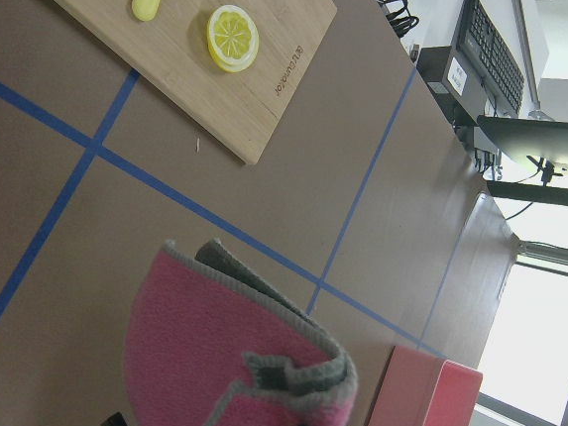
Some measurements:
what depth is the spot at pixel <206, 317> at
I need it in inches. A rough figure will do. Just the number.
8
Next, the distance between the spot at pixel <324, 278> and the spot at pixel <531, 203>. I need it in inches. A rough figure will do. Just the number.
27
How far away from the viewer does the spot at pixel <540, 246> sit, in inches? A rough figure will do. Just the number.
55
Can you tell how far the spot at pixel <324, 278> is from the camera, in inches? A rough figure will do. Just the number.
27
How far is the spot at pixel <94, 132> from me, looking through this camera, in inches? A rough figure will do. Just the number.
16
